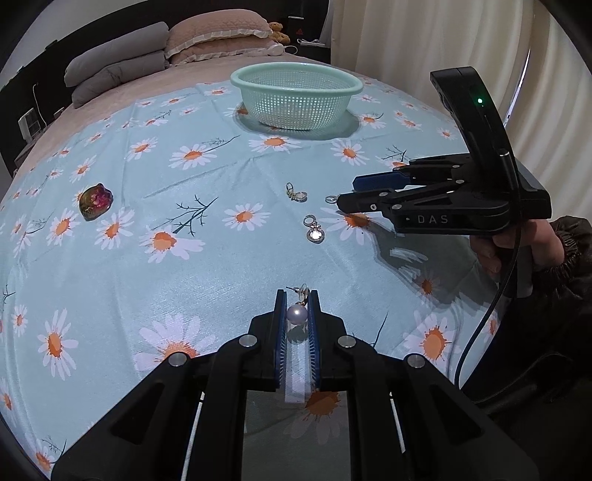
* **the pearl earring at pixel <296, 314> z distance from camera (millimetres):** 112
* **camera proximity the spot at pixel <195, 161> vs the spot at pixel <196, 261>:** spot at pixel <196, 261>
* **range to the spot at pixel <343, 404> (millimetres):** 121
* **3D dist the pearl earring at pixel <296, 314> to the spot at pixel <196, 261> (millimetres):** 94
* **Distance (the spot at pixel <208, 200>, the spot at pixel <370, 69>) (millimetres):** 1594
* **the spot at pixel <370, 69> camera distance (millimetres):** 1165
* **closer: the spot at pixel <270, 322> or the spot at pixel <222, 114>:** spot at pixel <270, 322>
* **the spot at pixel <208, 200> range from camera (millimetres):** 205
